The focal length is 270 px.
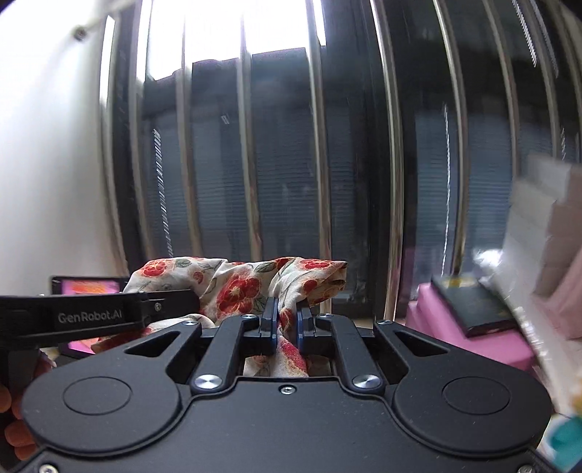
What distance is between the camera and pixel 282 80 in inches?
18.87

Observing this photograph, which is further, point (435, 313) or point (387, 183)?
point (387, 183)

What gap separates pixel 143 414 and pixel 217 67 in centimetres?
60.4

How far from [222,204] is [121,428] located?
0.533 m

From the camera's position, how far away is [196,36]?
45.2cm

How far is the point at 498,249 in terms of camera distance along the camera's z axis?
38.9 centimetres

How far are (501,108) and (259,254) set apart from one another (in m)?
0.584

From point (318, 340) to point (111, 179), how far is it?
2.365 ft

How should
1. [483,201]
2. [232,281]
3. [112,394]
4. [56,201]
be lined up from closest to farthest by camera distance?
[112,394] < [232,281] < [483,201] < [56,201]

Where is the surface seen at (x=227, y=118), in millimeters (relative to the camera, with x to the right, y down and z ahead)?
(-122, -245, 518)

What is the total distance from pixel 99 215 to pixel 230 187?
0.459m

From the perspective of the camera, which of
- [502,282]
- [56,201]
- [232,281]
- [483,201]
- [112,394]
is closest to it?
[112,394]

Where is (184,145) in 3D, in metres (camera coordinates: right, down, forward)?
(-0.200, -0.178, 0.485)

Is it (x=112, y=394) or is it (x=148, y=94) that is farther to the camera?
(x=148, y=94)

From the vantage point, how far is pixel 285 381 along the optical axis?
0.057 metres

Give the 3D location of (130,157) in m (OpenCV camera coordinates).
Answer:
(-0.428, -0.217, 0.632)

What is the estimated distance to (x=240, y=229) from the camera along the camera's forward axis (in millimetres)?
553

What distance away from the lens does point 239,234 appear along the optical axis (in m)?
0.555

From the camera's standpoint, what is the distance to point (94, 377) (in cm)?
4.7

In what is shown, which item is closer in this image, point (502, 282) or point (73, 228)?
point (502, 282)

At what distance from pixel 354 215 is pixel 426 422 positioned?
20.05 inches

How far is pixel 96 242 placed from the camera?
653 mm

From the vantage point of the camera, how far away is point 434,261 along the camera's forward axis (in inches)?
20.32
